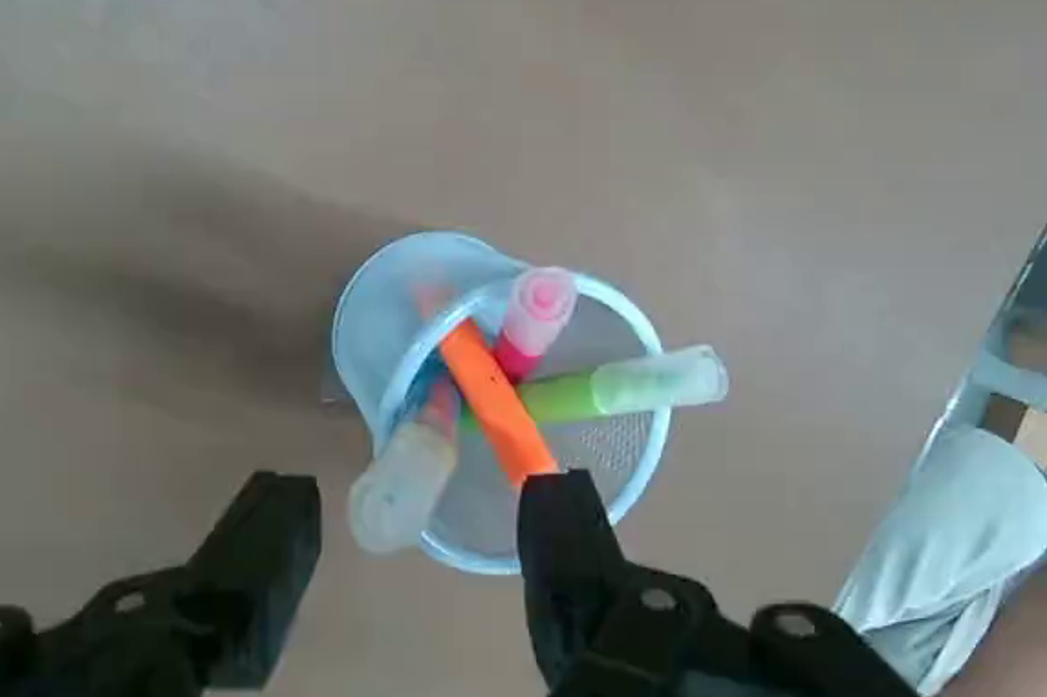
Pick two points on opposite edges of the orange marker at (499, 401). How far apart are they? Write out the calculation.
Actual size ≈ 1.4 cm
Edges: (475, 415), (515, 393)
Apparent size = √((515 − 475)² + (415 − 393)²) = 46 px
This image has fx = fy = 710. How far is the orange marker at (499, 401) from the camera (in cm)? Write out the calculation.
Depth = focal length × actual size / apparent size = 710 × 1.4 / 46 = 21.6 cm
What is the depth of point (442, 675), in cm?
32.2
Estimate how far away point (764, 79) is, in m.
0.309
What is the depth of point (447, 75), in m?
0.261
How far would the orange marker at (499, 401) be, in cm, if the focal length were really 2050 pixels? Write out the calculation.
Depth = focal length × actual size / apparent size = 2050 × 1.4 / 46 = 62.4 cm
